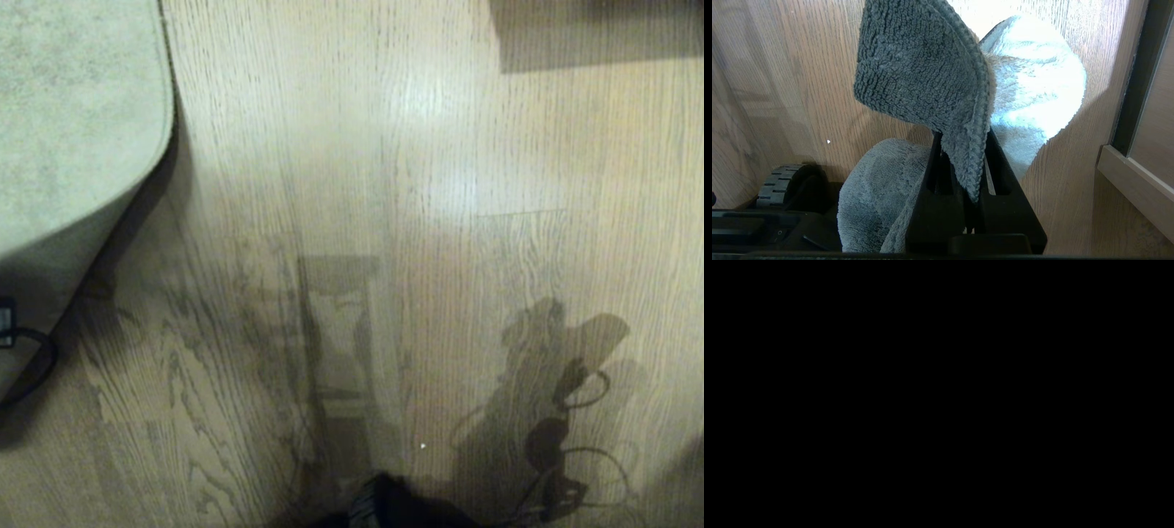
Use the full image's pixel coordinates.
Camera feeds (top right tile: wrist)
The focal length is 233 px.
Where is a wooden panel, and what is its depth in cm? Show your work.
Pixel: (1138, 180)
Edge pixels: (1131, 202), (1156, 176)
Size in pixels = sqrt((1156 - 1131)**2 + (202 - 176)**2) = 36 px
Real size ~ 6.6 cm
Distance = focal length * real size / size in pixels = 233 * 6.6 / 36 = 42.7 cm
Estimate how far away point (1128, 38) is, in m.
0.412
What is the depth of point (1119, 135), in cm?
47.6
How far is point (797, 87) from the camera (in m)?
0.479
